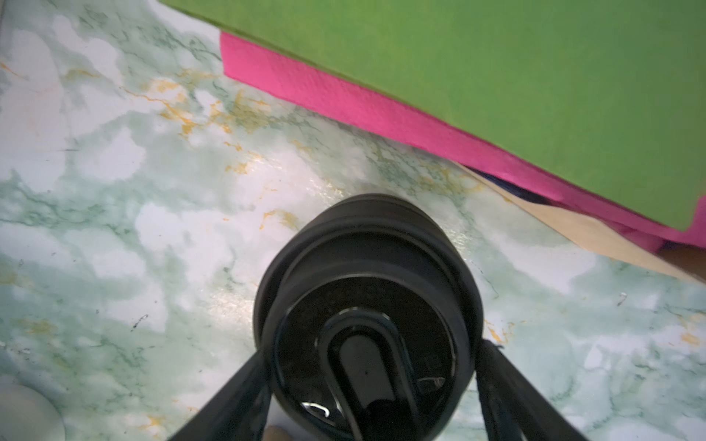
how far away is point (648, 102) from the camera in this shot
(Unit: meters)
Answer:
Somewhere near 0.086 meters.
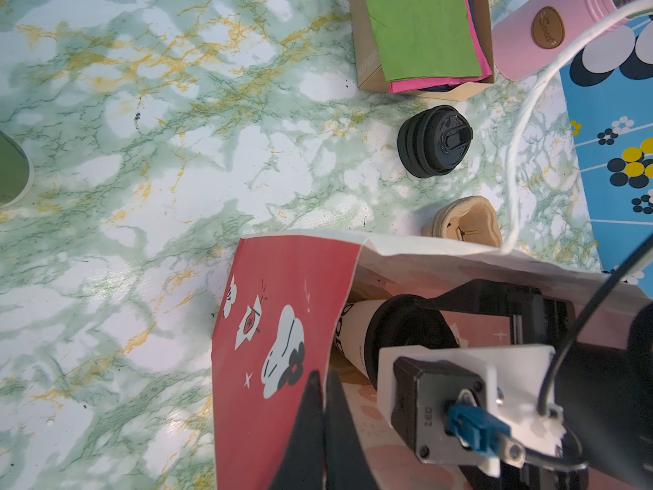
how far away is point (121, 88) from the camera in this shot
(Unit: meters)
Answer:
Somewhere near 0.266 meters.
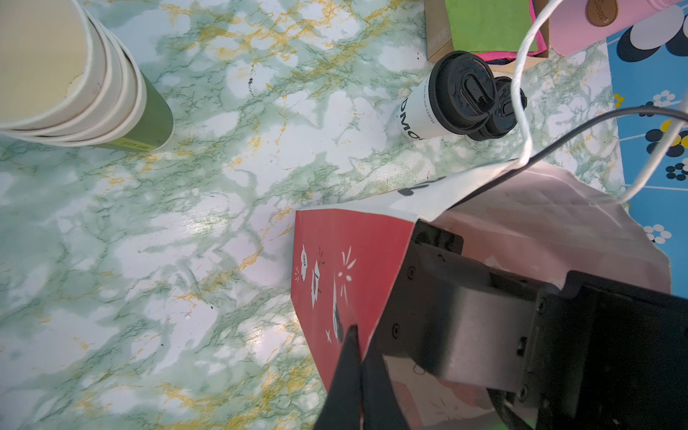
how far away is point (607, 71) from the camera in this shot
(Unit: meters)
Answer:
Somewhere near 0.559 meters.
